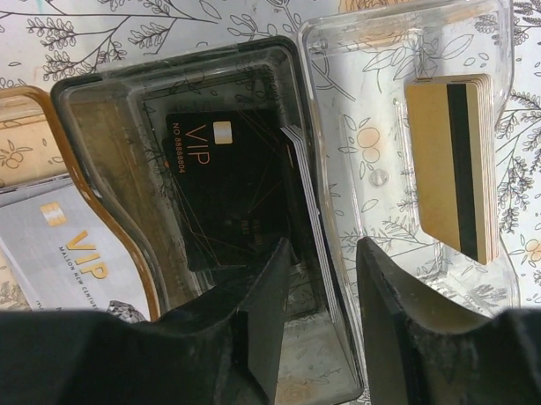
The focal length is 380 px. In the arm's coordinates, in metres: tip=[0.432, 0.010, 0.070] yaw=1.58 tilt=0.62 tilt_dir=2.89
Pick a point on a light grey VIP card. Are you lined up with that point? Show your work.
Light grey VIP card: at (70, 259)
Spot straight below the gripper: (304, 202)
Gap right in the image ≈ -0.119 m
Gap up in the image ≈ -0.022 m
Image right, in the arm's axes = (cos(yaw), sin(yaw)) = (cos(1.58), sin(1.58)) = (-0.009, 1.000)
Image up, in the arm's axes = (-sin(yaw), cos(yaw)) = (-1.000, -0.009)
Move = gap right × image right + gap up × image up = -0.119 × (-0.009, 1.000) + (-0.022) × (-1.000, -0.009) = (0.023, -0.119) m
New position = tip + move = (0.432, 0.010) + (0.023, -0.119) = (0.455, -0.109) m
Length of the move = √(0.023² + (-0.119)²) = 0.121 m
Lined up (within 0.02 m)? 0.121 ≥ 0.02, so no
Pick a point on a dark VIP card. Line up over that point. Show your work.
Dark VIP card: at (223, 145)
Spot straight below the gripper: (304, 202)
Gap right in the image ≈ -0.040 m
Gap up in the image ≈ 0.031 m
Image right, in the arm's axes = (cos(yaw), sin(yaw)) = (cos(1.58), sin(1.58)) = (-0.009, 1.000)
Image up, in the arm's axes = (-sin(yaw), cos(yaw)) = (-1.000, -0.009)
Move = gap right × image right + gap up × image up = -0.040 × (-0.009, 1.000) + 0.031 × (-1.000, -0.009) = (-0.031, -0.040) m
New position = tip + move = (0.432, 0.010) + (-0.031, -0.040) = (0.401, -0.030) m
Length of the move = √((-0.031)² + (-0.040)²) = 0.051 m
Lined up to begin with (within 0.02 m)? 0.051 ≥ 0.02, so no
